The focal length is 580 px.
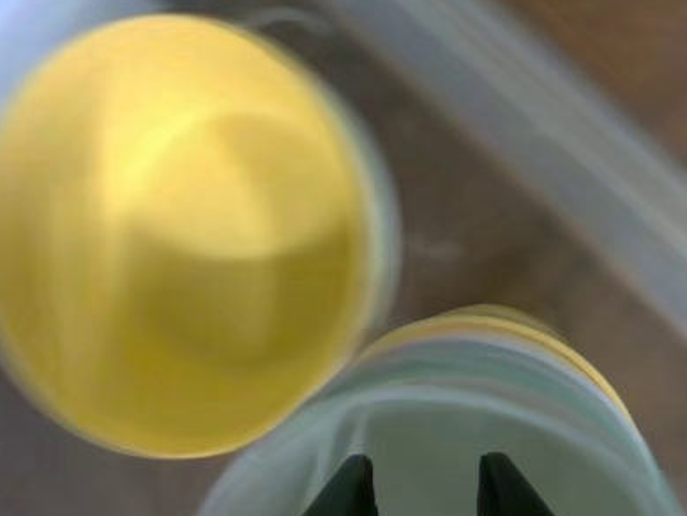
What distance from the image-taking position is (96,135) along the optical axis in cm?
19.6

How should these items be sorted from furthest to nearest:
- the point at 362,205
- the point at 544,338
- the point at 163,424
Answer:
the point at 544,338 → the point at 163,424 → the point at 362,205

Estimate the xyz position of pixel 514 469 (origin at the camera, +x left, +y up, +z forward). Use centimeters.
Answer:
(-2.5, -3.1, 8.1)

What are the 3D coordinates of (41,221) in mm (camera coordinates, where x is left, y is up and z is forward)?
(92, 11, 193)

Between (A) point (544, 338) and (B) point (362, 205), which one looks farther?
(A) point (544, 338)

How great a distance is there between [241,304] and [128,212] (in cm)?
5.2

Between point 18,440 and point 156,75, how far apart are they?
0.192 meters

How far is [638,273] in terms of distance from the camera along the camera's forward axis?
188 mm

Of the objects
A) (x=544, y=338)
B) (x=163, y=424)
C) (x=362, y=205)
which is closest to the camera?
(x=362, y=205)

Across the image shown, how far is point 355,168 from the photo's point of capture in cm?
15.4

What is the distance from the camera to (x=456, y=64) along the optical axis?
20.8 cm

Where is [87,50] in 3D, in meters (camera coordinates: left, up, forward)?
(0.068, 0.056, 0.168)

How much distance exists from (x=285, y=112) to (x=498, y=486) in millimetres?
140

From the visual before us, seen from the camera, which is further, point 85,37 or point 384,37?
point 384,37

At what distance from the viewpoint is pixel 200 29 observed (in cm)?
15.7

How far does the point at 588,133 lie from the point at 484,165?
38 mm

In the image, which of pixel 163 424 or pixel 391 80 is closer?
pixel 163 424

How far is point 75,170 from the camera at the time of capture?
0.649ft

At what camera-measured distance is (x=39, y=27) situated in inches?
7.71

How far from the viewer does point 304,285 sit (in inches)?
7.88

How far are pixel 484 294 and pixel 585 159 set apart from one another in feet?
0.197

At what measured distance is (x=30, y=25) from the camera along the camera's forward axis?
0.635 ft

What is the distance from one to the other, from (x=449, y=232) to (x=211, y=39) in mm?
102
